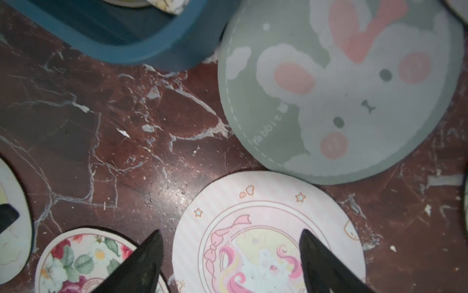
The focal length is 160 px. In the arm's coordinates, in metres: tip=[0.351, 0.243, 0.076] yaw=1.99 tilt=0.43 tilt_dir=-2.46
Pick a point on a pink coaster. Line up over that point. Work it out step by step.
Pink coaster: pixel (265, 202)
Spot straight below the gripper: (238, 198)
Error right in the image ≈ 0.026 m
Error up in the image ≈ -0.002 m
Image right, in the arm's axes = (cos(yaw), sin(yaw)) = (cos(1.99), sin(1.99)) = (-0.407, 0.913)
Image up, in the arm's axes = (-sin(yaw), cos(yaw)) = (-0.913, -0.407)
Move = error right × image right + error up × image up = 0.026 × (-0.407, 0.913) + (-0.002) × (-0.913, -0.407) = (-0.009, 0.025) m
Target = tip + move = (0.351, 0.243) + (-0.009, 0.025) = (0.342, 0.268) m
Distance to move = √((-0.009)² + 0.025²) = 0.027 m
Lined up before moving (within 0.02 m)? 0.027 ≥ 0.02, so no
